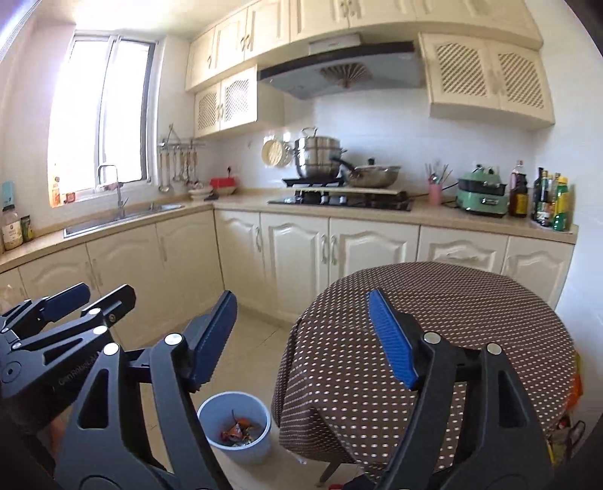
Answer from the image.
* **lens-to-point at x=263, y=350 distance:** 46.6 in
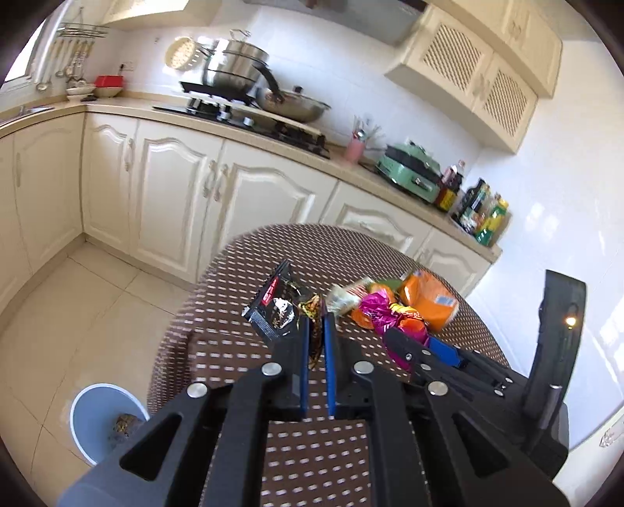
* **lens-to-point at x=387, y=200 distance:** 30.4 in
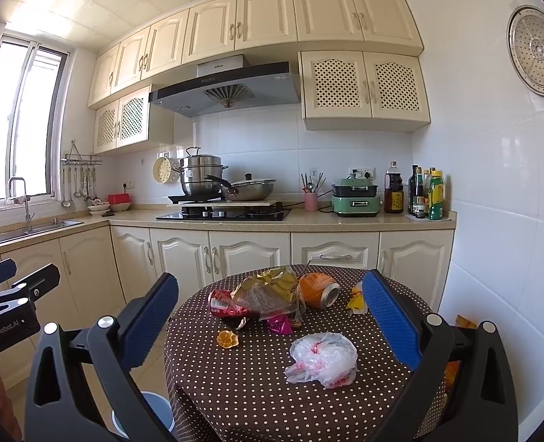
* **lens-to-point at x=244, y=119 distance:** 59.2 in
